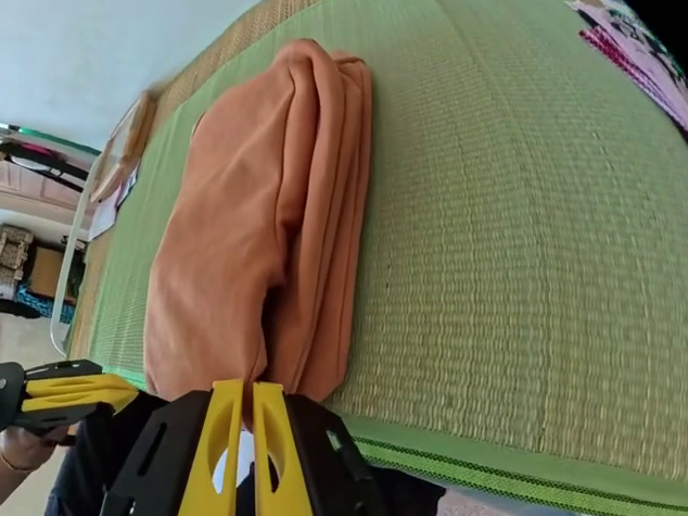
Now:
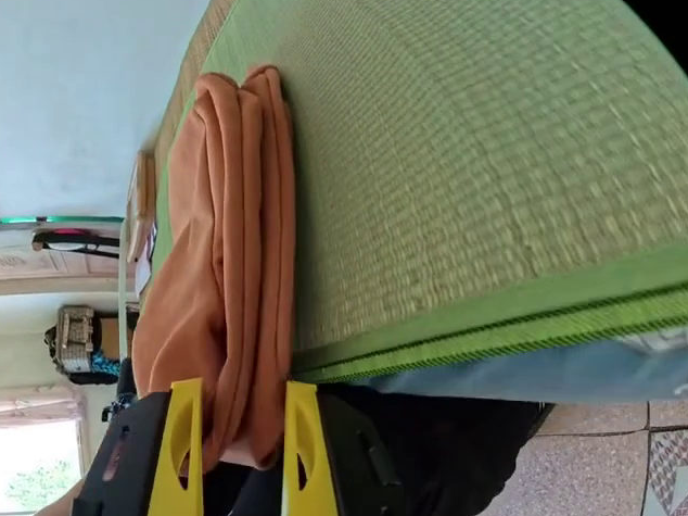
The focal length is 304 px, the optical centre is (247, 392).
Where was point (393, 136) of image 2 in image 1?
[478, 263]
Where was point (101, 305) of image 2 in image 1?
[42, 233]
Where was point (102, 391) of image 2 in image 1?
[19, 324]
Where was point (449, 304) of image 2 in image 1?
[470, 440]
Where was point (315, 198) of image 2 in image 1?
[372, 267]
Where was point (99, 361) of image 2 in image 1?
[23, 292]
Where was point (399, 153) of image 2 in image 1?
[477, 284]
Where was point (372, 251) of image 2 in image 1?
[418, 357]
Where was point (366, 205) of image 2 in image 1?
[426, 311]
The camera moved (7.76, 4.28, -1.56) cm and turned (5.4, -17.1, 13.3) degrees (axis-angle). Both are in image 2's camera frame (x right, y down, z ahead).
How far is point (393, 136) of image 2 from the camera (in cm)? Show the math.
Same point in image 1: (478, 263)
Lens distortion: too large to triangulate
Estimated depth ≈ 12.6 cm
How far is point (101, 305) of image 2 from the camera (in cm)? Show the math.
Same point in image 1: (42, 233)
Lens distortion: too large to triangulate
Estimated depth ≈ 234.5 cm
